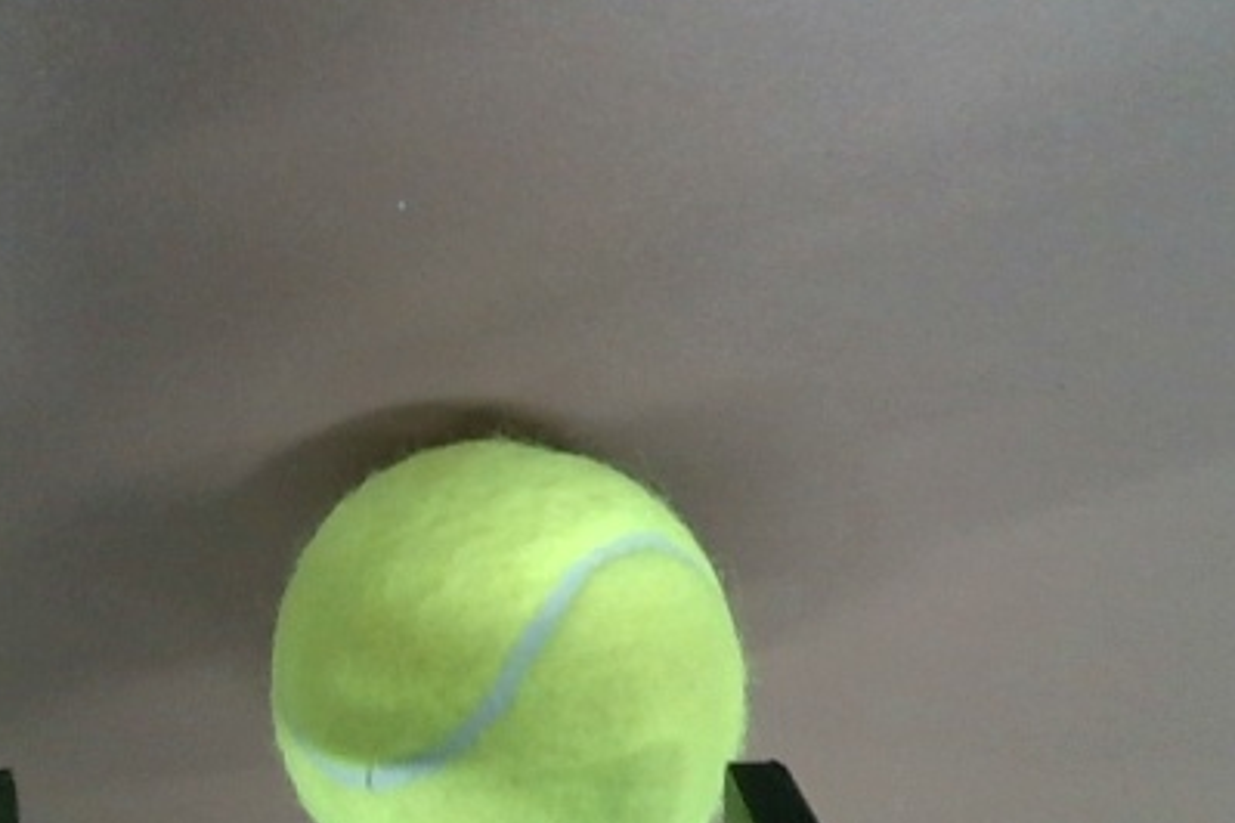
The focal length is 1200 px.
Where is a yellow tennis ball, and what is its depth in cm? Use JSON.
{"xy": [512, 676], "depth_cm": 14.9}
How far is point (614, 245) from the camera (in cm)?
17.4
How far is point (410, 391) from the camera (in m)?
0.184
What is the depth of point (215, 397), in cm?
18.2
